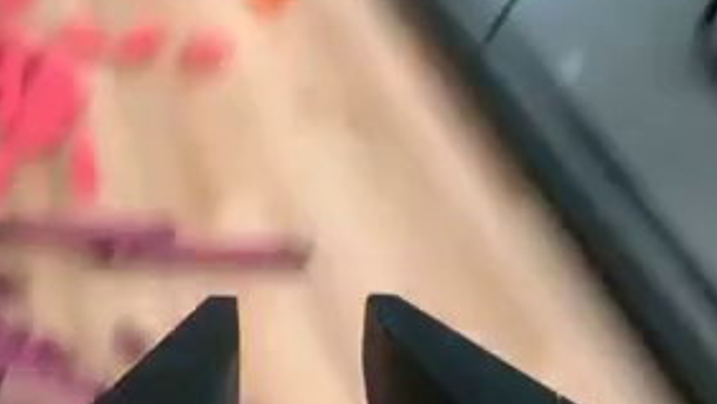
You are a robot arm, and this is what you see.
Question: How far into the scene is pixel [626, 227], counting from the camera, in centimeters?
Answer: Around 39.3 cm

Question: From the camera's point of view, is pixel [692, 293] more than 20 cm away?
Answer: Yes

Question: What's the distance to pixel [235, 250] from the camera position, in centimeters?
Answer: Around 33.5 cm

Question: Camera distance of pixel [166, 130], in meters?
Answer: Around 0.371 m

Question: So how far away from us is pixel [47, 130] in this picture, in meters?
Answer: Around 0.340 m

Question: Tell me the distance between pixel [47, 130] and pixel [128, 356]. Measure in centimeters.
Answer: Around 11.1 cm

